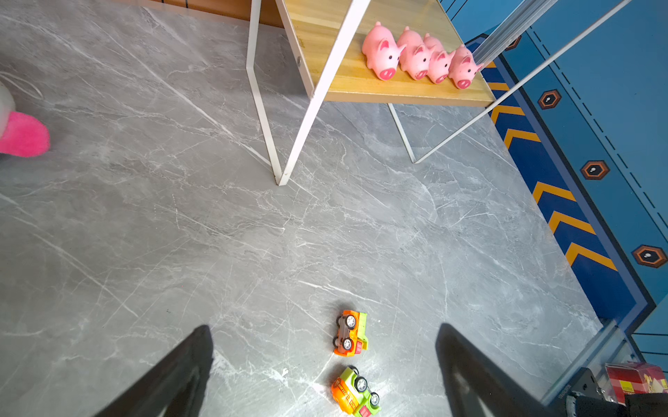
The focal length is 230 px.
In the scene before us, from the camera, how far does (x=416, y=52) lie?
0.242 metres

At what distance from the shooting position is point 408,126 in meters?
0.504

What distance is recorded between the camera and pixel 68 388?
0.194 m

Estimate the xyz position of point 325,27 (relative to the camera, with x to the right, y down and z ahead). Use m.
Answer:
(-0.001, -0.167, 0.234)

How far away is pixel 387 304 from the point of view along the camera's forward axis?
33.6 centimetres

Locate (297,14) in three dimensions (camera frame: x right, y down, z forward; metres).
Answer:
(-0.028, -0.171, 0.224)

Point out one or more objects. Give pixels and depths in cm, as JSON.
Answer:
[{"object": "grey floor", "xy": [181, 217], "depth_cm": 27.1}]

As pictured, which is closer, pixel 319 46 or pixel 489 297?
pixel 319 46

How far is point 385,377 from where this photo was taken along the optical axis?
0.300 meters

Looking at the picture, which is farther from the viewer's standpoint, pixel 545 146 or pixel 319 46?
pixel 545 146

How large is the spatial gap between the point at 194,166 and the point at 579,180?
33.49 inches

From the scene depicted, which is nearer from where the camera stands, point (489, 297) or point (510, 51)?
point (489, 297)

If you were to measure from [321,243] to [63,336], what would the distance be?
261 millimetres

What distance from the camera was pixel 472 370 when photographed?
0.076 m

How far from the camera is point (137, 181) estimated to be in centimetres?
26.6

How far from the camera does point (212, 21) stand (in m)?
0.393

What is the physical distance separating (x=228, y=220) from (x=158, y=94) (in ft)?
0.615

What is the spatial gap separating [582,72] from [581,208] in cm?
30.7
